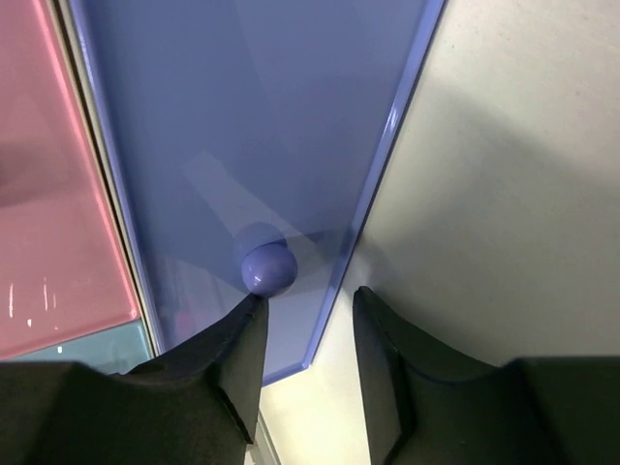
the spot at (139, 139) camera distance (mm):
85
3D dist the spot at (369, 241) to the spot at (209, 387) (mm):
89
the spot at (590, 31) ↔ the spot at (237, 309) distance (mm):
103
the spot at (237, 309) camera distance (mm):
114
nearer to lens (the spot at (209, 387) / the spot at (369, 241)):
spot at (209, 387)
